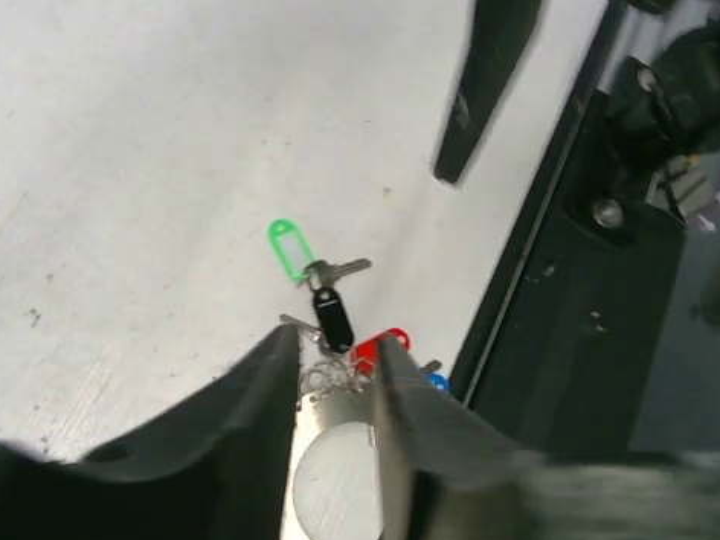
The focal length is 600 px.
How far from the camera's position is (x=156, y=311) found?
0.39 metres

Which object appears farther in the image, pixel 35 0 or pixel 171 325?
pixel 35 0

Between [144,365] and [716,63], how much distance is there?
44.6 centimetres

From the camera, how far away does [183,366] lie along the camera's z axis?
0.39 m

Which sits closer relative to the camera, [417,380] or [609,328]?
[417,380]

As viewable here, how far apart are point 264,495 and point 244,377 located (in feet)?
0.07

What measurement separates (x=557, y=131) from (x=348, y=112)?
0.653 ft

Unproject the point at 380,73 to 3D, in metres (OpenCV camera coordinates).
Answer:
(0.017, -0.163, 0.501)

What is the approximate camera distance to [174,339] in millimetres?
394

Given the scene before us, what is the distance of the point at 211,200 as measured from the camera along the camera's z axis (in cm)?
42.7

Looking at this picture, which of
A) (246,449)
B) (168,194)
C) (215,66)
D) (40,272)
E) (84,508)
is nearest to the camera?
(84,508)

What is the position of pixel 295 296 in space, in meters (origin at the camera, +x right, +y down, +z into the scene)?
(-0.046, 0.019, 0.427)

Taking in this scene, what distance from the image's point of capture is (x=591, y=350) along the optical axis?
0.49 m

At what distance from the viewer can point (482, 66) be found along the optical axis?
158 mm

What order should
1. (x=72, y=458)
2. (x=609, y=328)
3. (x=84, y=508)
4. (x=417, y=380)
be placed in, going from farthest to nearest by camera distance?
(x=609, y=328) > (x=72, y=458) > (x=417, y=380) > (x=84, y=508)

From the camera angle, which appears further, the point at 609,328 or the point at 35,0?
the point at 609,328

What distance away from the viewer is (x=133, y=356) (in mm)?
383

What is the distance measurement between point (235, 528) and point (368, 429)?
0.34 m

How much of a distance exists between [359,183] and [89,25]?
0.23 metres

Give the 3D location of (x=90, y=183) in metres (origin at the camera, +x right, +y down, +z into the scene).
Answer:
(-0.183, -0.058, 0.404)

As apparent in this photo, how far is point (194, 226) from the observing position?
1.371ft

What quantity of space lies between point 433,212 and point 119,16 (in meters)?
0.28

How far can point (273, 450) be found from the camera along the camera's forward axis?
0.11 metres
